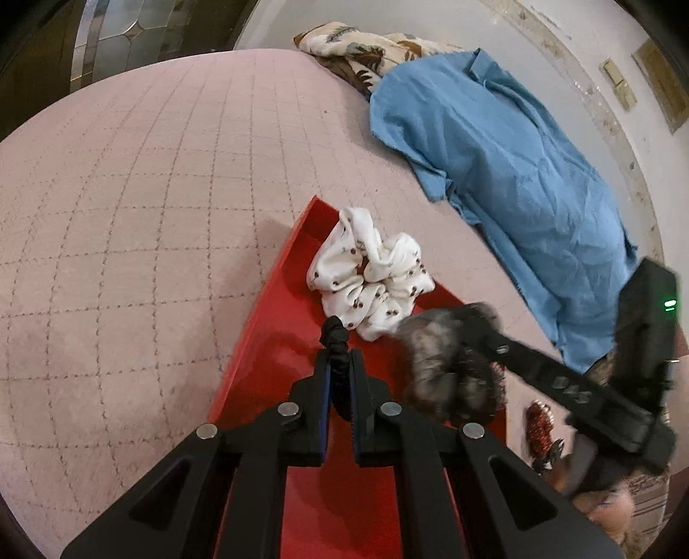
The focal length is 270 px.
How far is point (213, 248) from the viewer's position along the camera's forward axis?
0.15m

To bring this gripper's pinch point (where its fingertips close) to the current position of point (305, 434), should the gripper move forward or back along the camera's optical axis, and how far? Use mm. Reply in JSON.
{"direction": "back", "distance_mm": 59}

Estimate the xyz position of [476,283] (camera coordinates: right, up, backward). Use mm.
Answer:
(192, 7, -348)

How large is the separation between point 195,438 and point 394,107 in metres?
0.49

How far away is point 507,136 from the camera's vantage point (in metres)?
0.41

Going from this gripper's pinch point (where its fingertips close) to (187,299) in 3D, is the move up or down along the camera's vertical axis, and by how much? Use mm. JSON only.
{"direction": "up", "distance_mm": 29}

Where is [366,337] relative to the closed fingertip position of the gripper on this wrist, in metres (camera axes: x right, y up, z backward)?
(0.016, 0.002, -0.043)

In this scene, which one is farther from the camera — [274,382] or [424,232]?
[424,232]

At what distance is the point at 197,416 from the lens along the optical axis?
0.10m

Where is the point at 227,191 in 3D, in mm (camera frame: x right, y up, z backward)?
(-89, 74, -180)

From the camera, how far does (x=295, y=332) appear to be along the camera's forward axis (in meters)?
0.16

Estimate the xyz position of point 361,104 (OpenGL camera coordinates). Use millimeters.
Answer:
(35, 346, -409)

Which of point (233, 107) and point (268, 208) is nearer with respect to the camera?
point (268, 208)

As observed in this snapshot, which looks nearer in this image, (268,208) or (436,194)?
(268,208)

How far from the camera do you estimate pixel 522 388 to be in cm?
31.0

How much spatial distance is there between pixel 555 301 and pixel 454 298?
1.697 ft

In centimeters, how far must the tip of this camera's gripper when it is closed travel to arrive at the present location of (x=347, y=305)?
4.0

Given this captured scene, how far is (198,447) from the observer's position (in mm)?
57

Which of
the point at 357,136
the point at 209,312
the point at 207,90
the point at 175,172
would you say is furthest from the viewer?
the point at 357,136

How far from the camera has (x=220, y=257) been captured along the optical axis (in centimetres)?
15.3

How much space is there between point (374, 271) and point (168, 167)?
0.18 meters

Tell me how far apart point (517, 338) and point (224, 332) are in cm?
42.7

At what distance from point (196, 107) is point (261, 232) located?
18.6cm

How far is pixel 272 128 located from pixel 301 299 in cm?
21.2

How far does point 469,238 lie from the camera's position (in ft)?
1.36

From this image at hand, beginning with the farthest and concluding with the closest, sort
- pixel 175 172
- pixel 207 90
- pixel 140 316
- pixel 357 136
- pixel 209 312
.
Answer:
1. pixel 357 136
2. pixel 207 90
3. pixel 175 172
4. pixel 209 312
5. pixel 140 316

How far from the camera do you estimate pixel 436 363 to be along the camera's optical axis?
15.2cm
